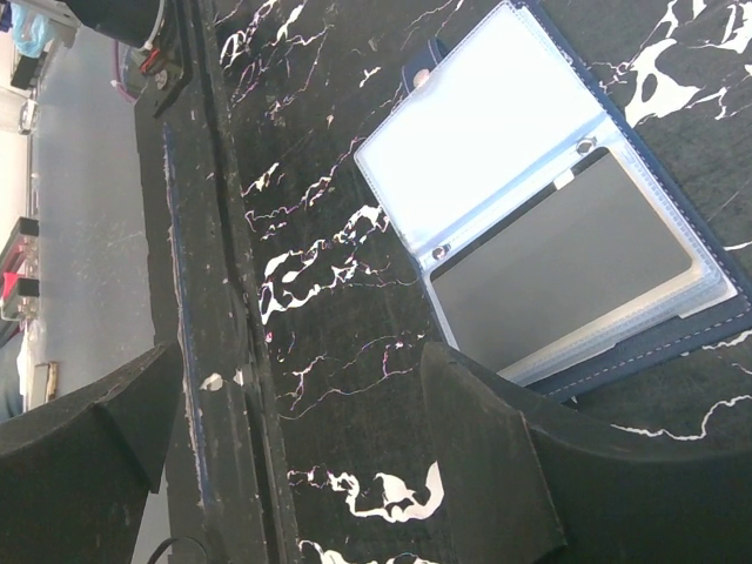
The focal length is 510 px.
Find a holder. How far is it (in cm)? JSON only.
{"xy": [501, 153], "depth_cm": 20.7}
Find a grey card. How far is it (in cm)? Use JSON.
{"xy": [566, 264], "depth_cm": 18.3}
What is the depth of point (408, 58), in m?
0.267
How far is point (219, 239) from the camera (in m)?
0.398
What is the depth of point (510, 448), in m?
0.084
